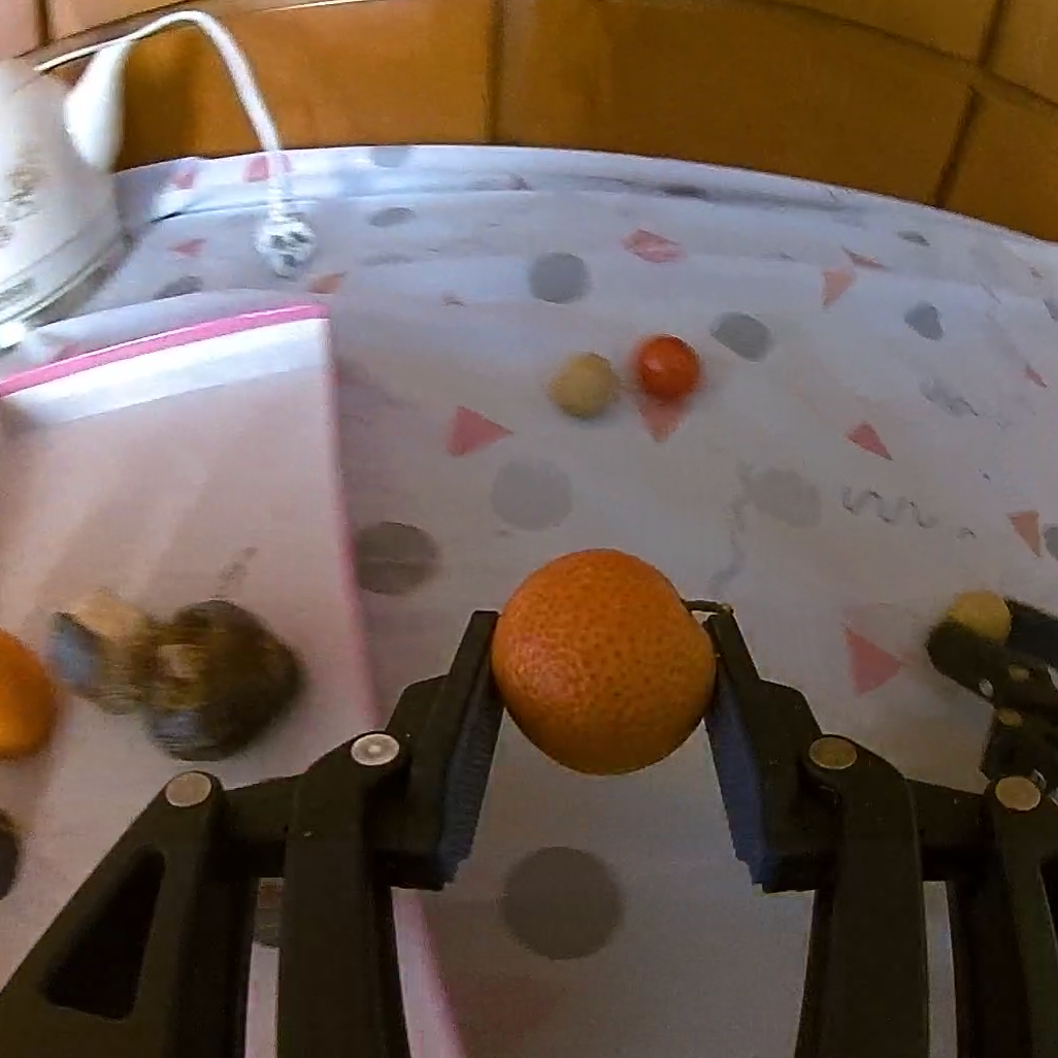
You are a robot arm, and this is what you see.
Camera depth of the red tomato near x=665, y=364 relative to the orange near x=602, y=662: farther.
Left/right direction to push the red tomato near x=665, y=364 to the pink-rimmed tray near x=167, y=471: left.
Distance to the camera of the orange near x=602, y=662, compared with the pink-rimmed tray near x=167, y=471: closer.
